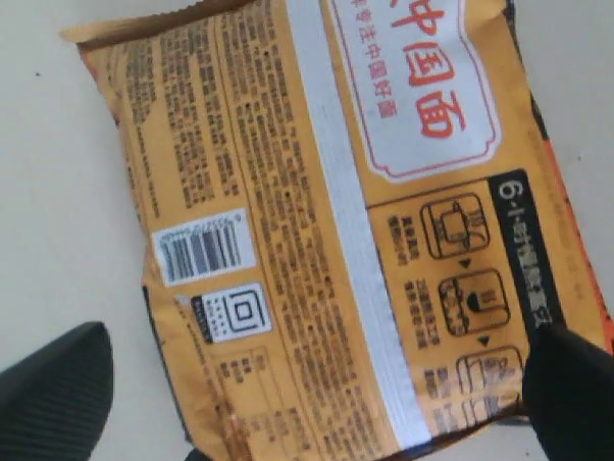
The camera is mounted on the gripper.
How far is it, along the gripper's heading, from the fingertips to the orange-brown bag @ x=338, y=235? 2.3 cm
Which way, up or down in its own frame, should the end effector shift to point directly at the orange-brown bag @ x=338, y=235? up
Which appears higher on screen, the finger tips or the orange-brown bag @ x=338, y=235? the orange-brown bag @ x=338, y=235
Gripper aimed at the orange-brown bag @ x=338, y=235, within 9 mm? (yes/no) no
